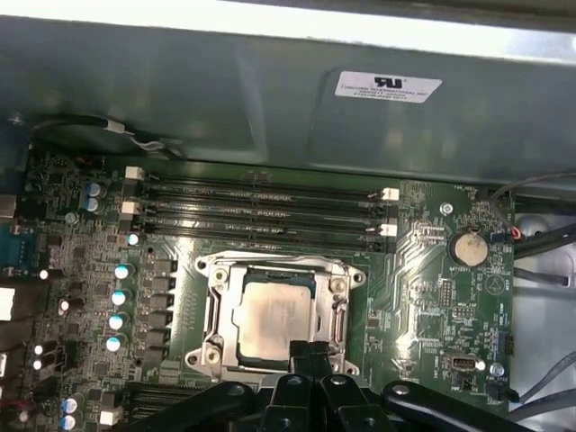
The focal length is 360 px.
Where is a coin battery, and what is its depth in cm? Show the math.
Location: (467, 249)
Opposite edges: (450, 240), (487, 256)
Size in pixels = √((487 − 450)² + (256 − 240)²) = 40 px
Actual size ≈ 2.3 cm
Distance from the camera = focal length × actual size ÷ size in pixels = 360 × 2.3 ÷ 40 = 20.7 cm
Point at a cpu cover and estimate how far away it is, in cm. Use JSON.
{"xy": [339, 301], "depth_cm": 21.0}
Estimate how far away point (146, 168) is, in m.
0.220
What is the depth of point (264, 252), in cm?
21.5
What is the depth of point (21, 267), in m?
0.208
